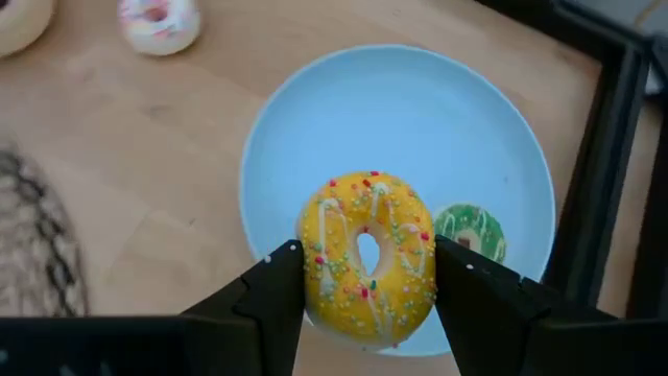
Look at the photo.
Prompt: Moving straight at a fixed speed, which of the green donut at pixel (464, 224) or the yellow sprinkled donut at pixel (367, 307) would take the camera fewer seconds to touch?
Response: The yellow sprinkled donut.

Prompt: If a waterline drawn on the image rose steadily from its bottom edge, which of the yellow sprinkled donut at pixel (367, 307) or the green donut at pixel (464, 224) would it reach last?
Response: The green donut.

